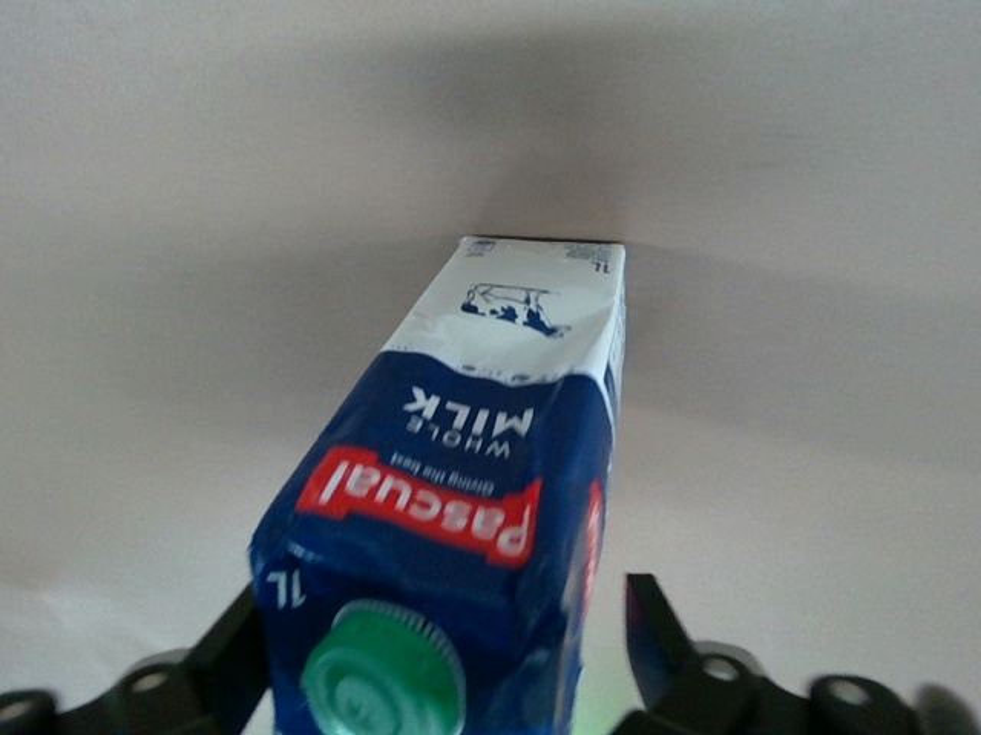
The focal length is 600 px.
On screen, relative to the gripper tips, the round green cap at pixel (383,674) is lower.
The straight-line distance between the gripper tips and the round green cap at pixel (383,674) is 0.050 m.
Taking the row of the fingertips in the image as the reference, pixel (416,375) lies above it.
